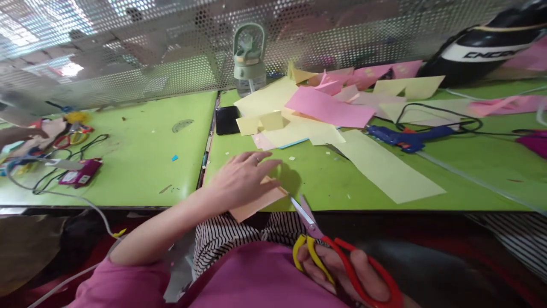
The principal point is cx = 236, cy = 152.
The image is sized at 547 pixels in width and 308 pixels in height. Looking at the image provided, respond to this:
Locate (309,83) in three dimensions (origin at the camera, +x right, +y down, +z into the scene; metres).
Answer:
(0.245, -0.306, 0.451)

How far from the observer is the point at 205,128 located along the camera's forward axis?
435 millimetres

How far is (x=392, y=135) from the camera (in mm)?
290

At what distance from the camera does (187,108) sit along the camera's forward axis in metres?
0.520

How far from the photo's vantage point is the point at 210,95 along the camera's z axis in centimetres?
54.7

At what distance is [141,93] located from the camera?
694mm

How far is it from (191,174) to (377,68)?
668 millimetres

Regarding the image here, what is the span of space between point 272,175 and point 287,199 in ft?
0.216

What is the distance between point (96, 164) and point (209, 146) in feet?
1.246

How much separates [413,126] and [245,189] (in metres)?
0.435

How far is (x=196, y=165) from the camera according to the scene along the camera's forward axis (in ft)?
1.147

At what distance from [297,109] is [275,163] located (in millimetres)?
266

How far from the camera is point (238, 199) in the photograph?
0.175 m

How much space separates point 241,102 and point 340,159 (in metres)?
0.375

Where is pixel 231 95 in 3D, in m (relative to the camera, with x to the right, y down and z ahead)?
(-0.019, -0.309, 0.548)

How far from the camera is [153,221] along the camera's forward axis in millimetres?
202

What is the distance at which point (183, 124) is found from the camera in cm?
47.2

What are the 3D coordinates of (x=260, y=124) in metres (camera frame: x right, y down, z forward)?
(0.069, -0.109, 0.383)
